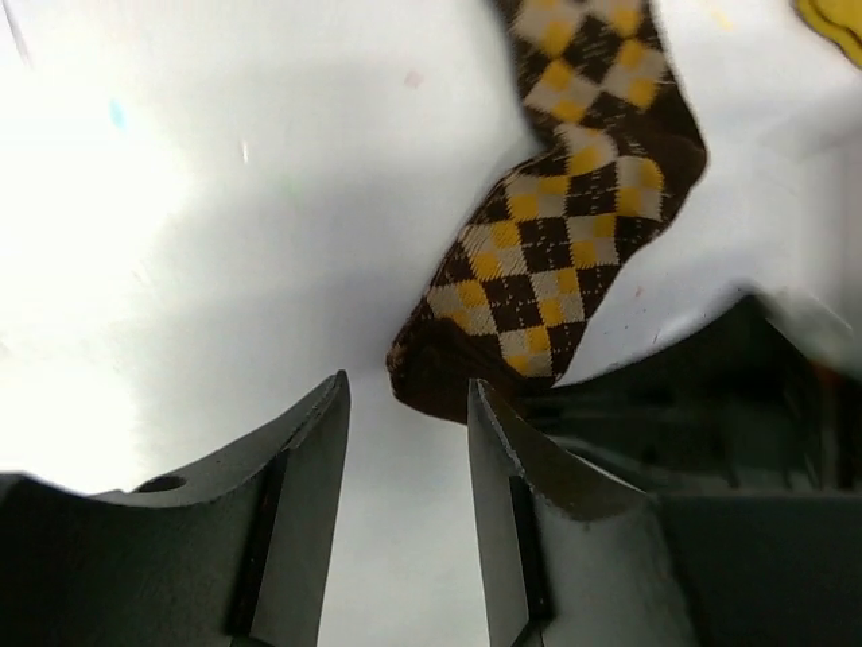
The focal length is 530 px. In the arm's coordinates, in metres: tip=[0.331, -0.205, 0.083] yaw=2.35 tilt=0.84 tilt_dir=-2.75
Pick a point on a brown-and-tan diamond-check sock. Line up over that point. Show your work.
Brown-and-tan diamond-check sock: pixel (528, 270)
Where the gripper would land: (350, 351)
Offset right in the image ≈ 0.073 m
Offset up in the image ≈ 0.033 m
Image right, in the arm's axes = (cos(yaw), sin(yaw)) = (cos(2.35), sin(2.35)) = (-0.703, 0.711)
Image up, in the arm's axes = (-sin(yaw), cos(yaw)) = (-0.711, -0.703)
Move = offset right × image right + offset up × image up = 0.073 × (-0.703, 0.711) + 0.033 × (-0.711, -0.703) = (-0.075, 0.029) m
Target = tip + move = (0.331, -0.205) + (-0.075, 0.029) = (0.256, -0.176) m
Distance to move = √((-0.075)² + 0.029²) = 0.080 m
Lined up to begin with (within 0.02 m)? 0.080 ≥ 0.02, so no
